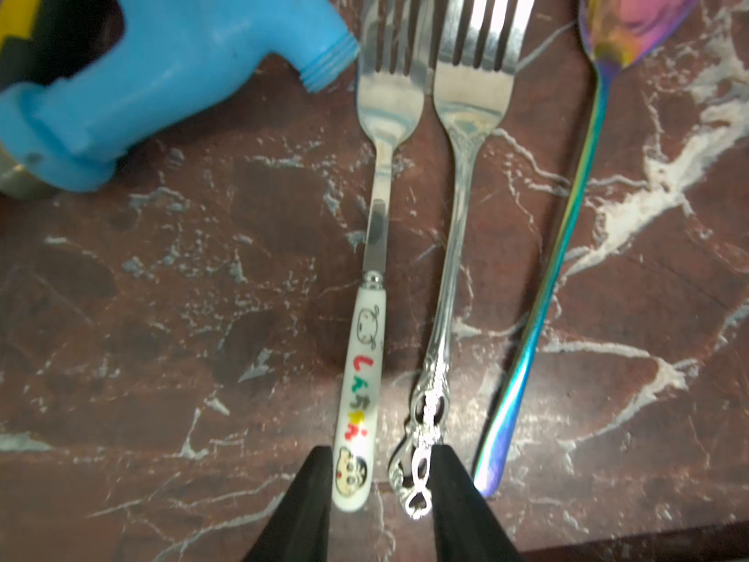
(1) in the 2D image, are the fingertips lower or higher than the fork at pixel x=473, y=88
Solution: lower
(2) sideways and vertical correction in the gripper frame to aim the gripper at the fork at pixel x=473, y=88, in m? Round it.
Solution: 0.03 right; 0.09 up
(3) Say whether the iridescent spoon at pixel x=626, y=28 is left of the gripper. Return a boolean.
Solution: false
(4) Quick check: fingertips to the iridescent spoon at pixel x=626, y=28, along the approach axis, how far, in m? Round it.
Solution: 0.06
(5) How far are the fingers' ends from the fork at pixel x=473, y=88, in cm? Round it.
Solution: 12
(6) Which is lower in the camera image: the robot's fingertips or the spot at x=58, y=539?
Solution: the spot at x=58, y=539
